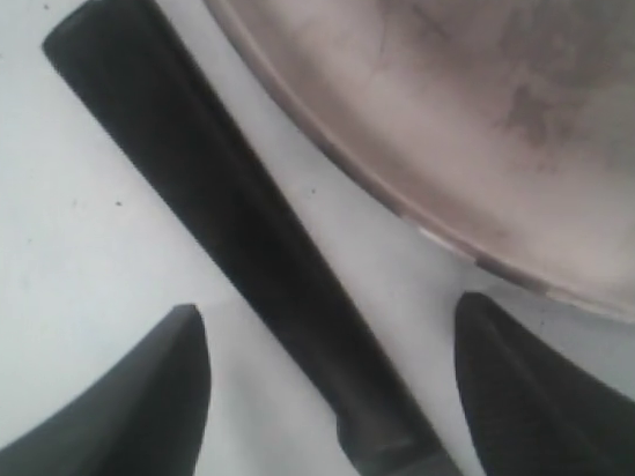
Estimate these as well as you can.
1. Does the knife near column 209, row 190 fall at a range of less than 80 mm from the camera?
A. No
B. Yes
A. No
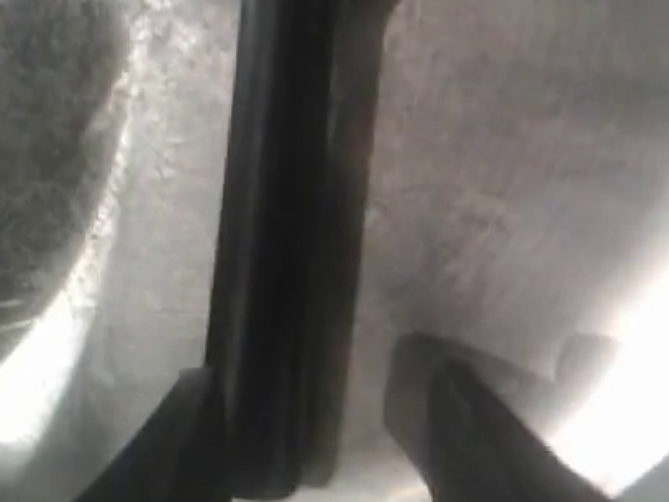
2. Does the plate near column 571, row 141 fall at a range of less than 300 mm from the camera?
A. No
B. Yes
B. Yes
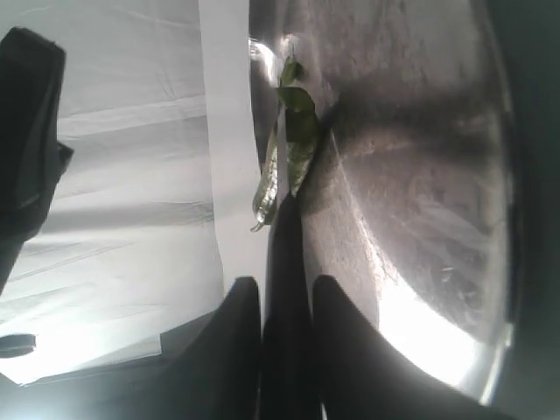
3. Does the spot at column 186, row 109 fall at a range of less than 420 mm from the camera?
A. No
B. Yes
A. No
